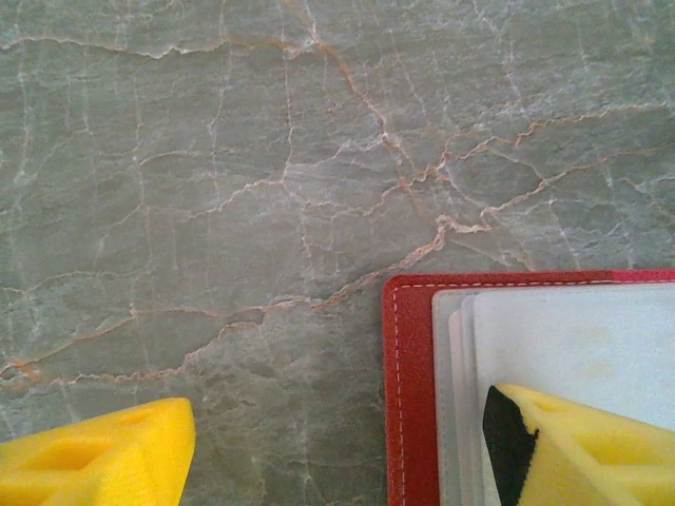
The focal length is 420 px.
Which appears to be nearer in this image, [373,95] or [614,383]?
[614,383]

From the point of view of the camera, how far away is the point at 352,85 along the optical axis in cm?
11.9

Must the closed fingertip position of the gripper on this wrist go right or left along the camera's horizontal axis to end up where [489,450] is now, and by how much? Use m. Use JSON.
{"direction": "right", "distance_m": 0.034}

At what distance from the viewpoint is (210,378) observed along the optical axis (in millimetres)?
112

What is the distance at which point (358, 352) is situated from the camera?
110 millimetres

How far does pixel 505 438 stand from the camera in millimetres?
82

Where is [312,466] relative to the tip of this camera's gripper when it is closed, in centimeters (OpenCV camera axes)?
(-0.6, 2.1, 1.4)

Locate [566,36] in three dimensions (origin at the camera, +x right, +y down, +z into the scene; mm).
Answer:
(66, -61, 116)

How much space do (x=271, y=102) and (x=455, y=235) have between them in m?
0.064

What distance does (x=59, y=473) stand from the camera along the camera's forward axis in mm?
60

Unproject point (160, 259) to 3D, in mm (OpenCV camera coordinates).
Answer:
(-48, 2, 117)

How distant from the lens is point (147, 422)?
7.6 cm

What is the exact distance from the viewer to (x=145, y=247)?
11.8cm

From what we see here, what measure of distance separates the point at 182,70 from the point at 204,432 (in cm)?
10.4

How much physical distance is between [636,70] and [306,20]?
9.4 centimetres

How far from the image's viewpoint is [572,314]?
98 millimetres

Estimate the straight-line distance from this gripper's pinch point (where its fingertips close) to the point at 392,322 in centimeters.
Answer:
2.7

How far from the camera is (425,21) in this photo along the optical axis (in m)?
0.119

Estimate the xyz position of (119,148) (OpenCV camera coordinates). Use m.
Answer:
(-0.063, -0.031, 0.122)

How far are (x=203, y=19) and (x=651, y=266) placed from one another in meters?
0.144

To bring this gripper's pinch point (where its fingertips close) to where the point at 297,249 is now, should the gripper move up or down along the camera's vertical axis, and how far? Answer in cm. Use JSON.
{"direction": "up", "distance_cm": 3.6}

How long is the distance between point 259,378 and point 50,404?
6.0cm

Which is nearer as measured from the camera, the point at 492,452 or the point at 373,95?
the point at 492,452

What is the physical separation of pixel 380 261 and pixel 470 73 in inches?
2.34
